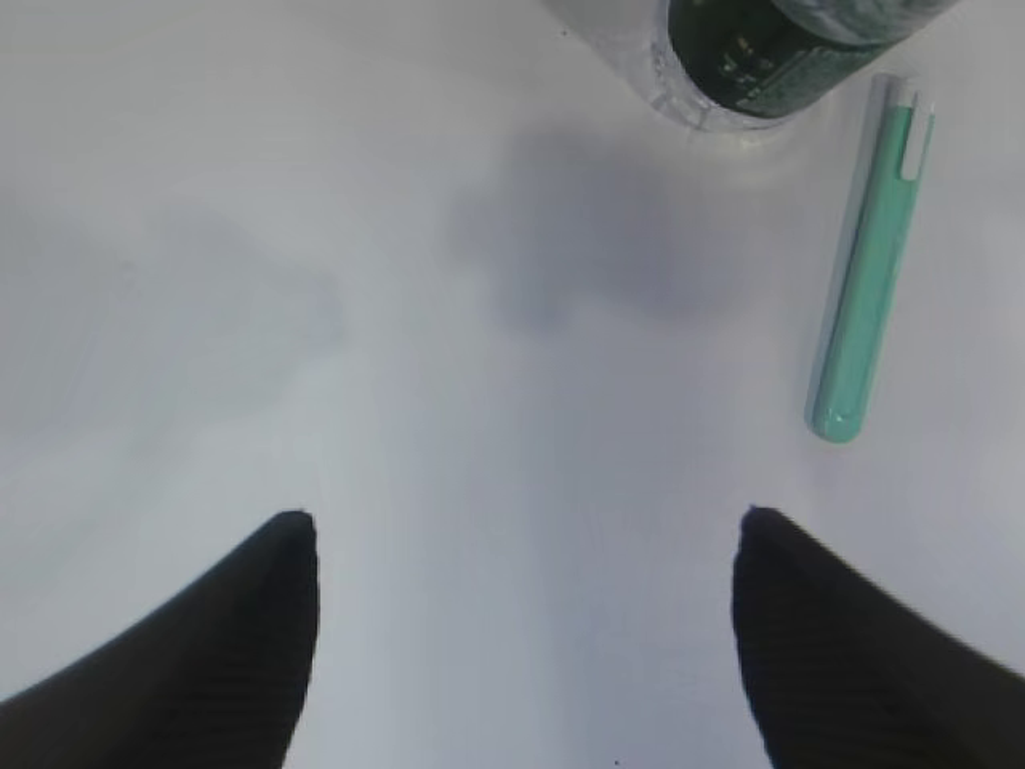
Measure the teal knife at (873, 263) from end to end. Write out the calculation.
Real size ≈ 12.4 cm
Endpoints: (831, 442), (916, 86)
Size in the image = √((916 - 831)² + (442 - 86)²) = 366 px
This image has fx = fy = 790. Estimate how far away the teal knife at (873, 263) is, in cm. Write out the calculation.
Depth = focal length × real size / size in the image = 790 × 12.4 / 366 = 26.8 cm
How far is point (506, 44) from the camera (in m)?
0.264
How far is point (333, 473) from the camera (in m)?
0.258
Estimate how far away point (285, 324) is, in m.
0.256
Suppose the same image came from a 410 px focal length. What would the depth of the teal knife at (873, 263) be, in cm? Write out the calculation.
Depth = focal length × real size / size in the image = 410 × 12.4 / 366 = 13.9 cm
